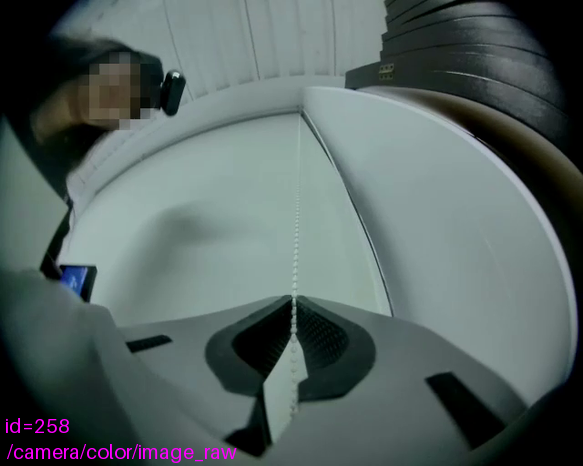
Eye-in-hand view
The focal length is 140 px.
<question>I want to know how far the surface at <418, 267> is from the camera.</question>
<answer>about 14.9 cm</answer>
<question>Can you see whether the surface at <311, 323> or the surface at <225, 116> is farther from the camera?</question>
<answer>the surface at <225, 116></answer>
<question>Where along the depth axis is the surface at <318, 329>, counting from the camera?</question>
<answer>about 7.3 cm</answer>
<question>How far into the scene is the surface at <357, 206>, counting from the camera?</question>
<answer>about 33.2 cm</answer>
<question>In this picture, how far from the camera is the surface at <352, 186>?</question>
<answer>about 34.6 cm</answer>
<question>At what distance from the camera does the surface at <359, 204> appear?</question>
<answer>about 32.0 cm</answer>
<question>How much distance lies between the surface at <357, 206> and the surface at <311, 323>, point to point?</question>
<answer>about 32.0 cm</answer>
